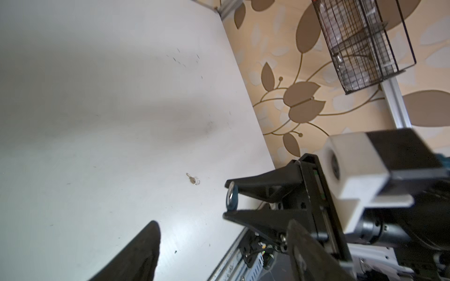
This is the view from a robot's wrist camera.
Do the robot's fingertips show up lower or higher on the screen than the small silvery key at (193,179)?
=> Lower.
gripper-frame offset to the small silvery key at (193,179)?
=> Left by 7.2 centimeters, down by 15.9 centimeters, forward by 23.5 centimeters.
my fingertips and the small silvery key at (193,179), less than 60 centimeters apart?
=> Yep.
